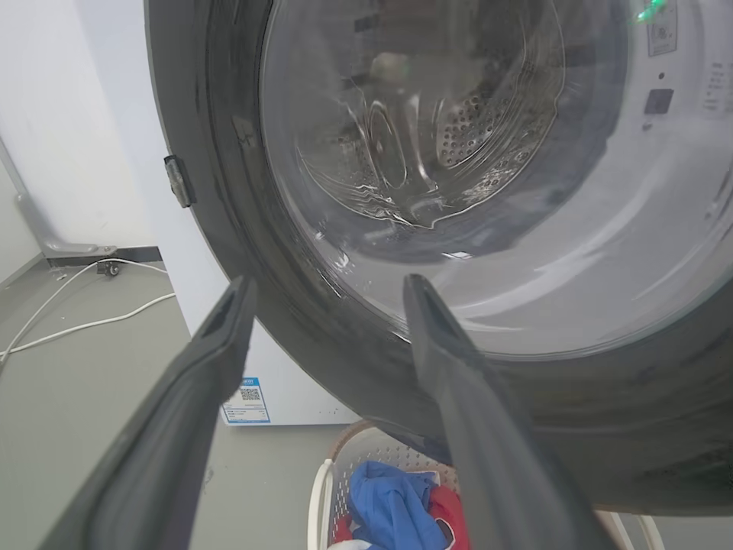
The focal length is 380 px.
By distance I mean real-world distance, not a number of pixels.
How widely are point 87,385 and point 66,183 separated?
1.908 ft

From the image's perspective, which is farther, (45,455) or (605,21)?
(45,455)

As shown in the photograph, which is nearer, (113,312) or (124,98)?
(124,98)

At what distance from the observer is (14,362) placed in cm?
75.8

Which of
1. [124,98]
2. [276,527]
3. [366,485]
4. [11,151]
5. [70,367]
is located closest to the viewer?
[124,98]

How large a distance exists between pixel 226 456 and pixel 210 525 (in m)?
0.10

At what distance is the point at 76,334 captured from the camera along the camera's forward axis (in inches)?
32.67

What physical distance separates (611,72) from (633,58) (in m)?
0.02

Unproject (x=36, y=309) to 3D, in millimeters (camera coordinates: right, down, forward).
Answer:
(-870, 93, 902)

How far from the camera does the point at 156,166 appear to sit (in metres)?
0.34

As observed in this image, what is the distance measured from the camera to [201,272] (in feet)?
1.37

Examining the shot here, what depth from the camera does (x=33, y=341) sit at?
0.81 metres

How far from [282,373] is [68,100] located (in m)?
0.87

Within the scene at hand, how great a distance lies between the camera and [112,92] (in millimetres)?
307

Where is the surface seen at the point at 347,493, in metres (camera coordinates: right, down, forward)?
(-0.022, 0.240, 0.414)

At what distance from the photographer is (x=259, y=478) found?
55.5 centimetres

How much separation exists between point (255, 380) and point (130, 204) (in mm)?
750

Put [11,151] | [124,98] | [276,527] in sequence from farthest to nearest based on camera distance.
[11,151]
[276,527]
[124,98]

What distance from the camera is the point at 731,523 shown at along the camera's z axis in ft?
1.61

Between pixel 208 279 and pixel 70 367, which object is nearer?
pixel 208 279

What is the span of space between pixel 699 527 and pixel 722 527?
0.101ft

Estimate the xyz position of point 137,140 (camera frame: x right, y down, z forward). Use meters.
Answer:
(-0.216, -0.126, 0.330)

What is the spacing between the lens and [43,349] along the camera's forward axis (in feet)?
2.59
